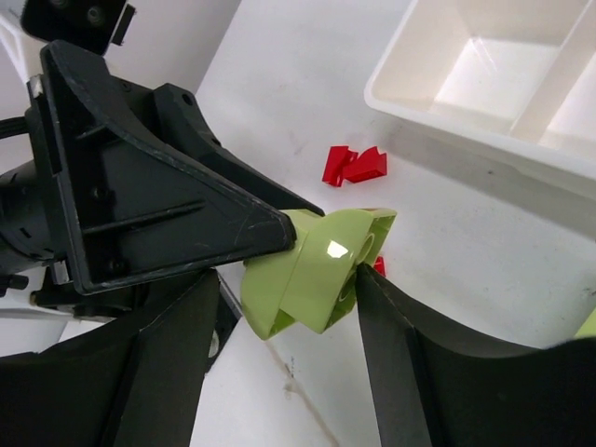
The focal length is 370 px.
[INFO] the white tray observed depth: 24.0 centimetres.
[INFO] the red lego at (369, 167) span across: 2.0 centimetres.
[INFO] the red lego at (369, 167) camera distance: 28.1 centimetres.
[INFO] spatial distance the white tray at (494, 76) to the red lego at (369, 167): 10.1 centimetres.
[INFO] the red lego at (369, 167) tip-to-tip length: 3.5 centimetres.
